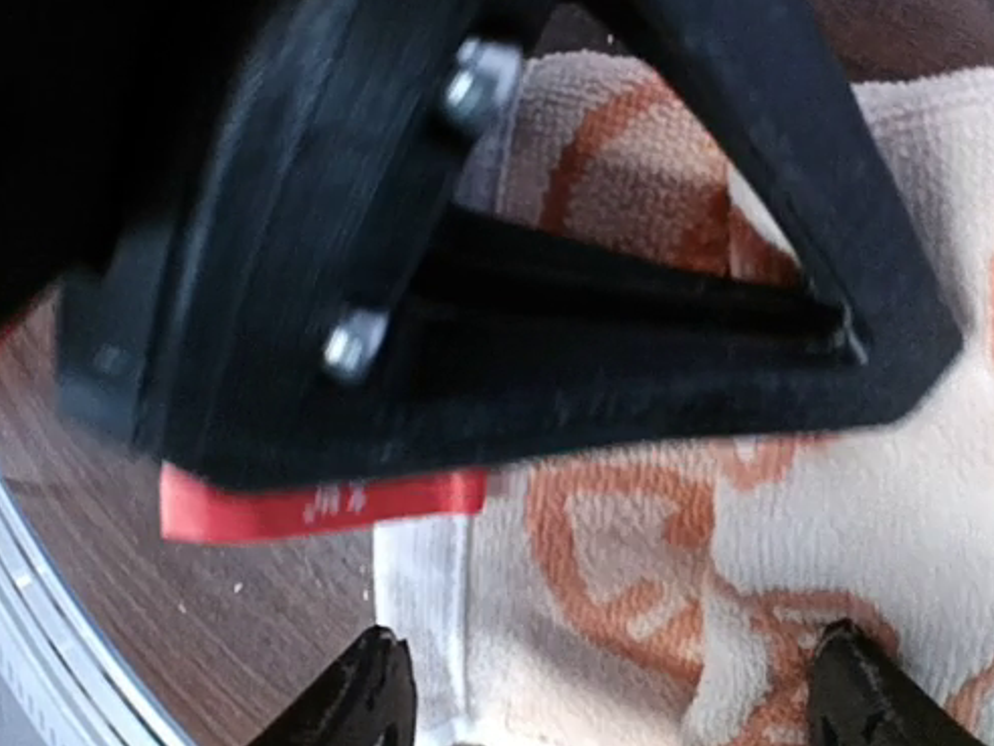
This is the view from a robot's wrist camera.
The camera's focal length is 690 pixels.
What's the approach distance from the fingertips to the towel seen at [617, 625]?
10 mm
